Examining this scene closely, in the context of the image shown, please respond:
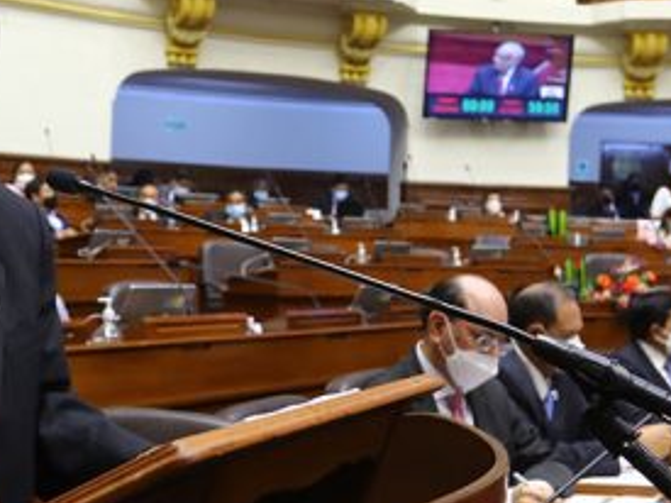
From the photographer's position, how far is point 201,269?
6.86 meters

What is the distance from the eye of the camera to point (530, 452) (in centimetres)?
309

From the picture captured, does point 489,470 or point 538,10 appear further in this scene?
point 538,10

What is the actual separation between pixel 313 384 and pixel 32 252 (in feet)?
11.1

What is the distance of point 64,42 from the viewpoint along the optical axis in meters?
9.40

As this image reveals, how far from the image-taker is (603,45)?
1212cm

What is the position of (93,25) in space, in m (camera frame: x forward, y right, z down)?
(9.65, -2.18, -2.04)

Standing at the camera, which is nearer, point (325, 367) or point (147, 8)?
point (325, 367)

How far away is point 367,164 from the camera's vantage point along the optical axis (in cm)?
1592

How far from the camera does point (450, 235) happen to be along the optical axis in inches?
369

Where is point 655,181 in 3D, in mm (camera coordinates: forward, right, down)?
(15898, 4460, -993)

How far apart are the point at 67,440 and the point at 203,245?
5.99m

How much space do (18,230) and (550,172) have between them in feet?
35.5

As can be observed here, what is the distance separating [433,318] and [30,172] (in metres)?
5.29

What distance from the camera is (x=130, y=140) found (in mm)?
14345

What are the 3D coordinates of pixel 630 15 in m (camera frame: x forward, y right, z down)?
(11.79, 3.08, -2.49)

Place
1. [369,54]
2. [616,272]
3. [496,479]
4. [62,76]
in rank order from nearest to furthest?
1. [496,479]
2. [616,272]
3. [62,76]
4. [369,54]

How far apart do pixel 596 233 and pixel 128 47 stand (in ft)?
14.8

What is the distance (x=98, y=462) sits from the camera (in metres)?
1.27

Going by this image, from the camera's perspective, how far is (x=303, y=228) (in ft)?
26.8

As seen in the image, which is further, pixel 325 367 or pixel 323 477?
pixel 325 367

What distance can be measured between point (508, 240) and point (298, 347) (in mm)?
4058

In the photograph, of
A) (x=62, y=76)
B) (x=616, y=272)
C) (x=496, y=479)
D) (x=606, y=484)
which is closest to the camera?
(x=496, y=479)
